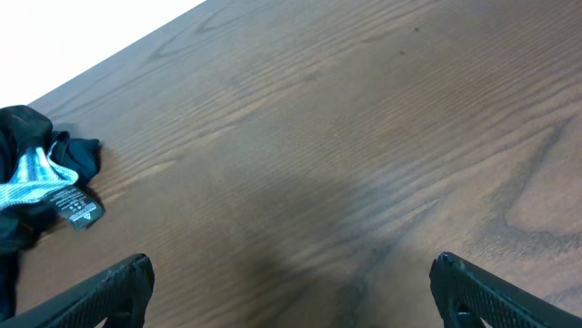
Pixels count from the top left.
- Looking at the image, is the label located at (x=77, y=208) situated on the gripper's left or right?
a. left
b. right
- a. left
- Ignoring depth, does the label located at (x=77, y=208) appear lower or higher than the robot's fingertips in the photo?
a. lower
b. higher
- b. higher
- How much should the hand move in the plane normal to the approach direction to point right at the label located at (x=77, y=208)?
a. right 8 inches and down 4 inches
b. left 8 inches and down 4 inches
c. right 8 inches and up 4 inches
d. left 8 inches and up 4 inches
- b. left 8 inches and down 4 inches
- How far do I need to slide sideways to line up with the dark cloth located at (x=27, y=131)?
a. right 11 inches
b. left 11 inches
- b. left 11 inches
